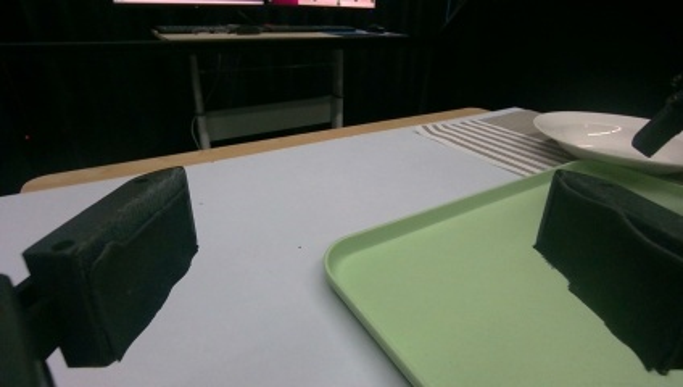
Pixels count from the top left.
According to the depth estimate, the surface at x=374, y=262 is 26.2 cm from the camera.
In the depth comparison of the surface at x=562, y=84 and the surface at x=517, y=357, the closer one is the surface at x=517, y=357.
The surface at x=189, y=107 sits 166.6 cm from the camera.
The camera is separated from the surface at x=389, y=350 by 18.4 cm.
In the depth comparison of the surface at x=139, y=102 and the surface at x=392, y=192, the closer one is the surface at x=392, y=192.
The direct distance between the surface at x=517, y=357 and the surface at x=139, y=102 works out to 178.0 cm.
